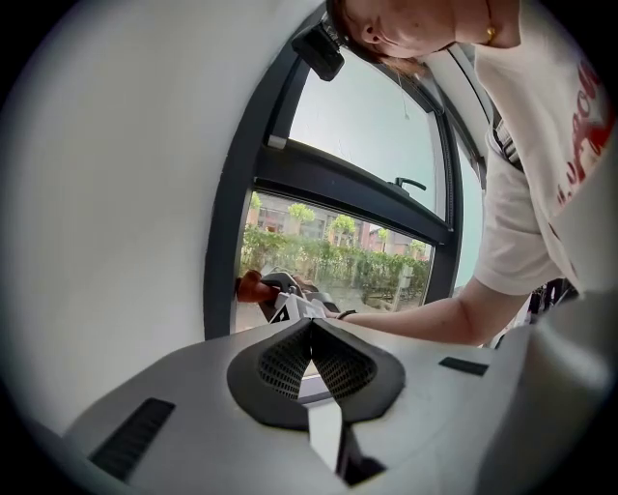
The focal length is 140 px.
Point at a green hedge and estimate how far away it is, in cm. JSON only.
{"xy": [321, 262], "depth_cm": 42.7}
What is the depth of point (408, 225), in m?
0.414
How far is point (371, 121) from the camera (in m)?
0.383
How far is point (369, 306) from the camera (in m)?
0.533
